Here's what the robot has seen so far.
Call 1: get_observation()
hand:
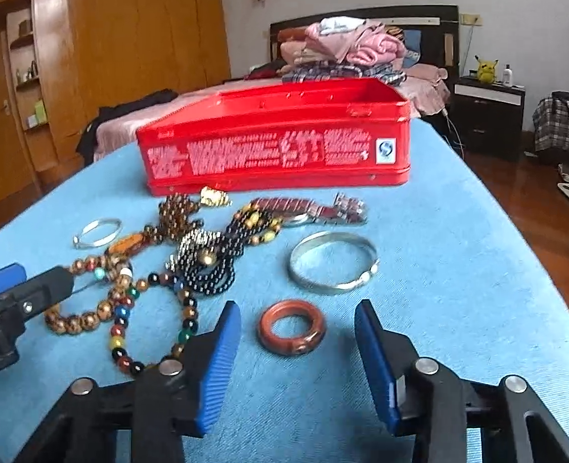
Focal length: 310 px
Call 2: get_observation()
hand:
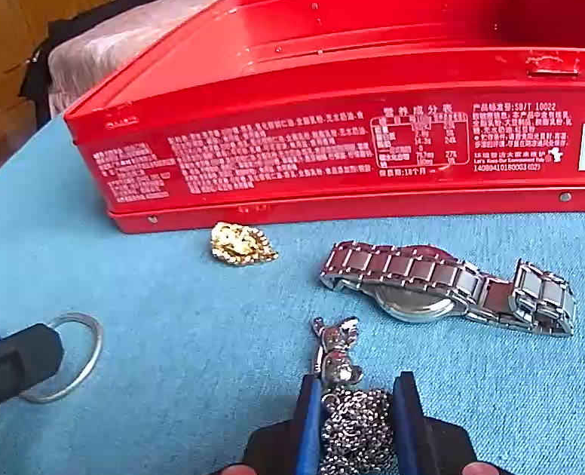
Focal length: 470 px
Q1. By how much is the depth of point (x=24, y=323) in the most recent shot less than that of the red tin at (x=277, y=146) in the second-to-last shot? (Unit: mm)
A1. 42 mm.

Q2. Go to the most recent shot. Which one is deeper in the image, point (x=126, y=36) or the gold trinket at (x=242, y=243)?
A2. Point (x=126, y=36).

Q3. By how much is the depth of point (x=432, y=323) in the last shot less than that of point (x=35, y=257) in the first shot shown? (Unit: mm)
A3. 79 mm.

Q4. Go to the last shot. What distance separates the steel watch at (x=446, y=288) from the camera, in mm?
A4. ~138 mm.

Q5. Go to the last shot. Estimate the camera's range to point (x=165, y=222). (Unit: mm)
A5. ~214 mm.

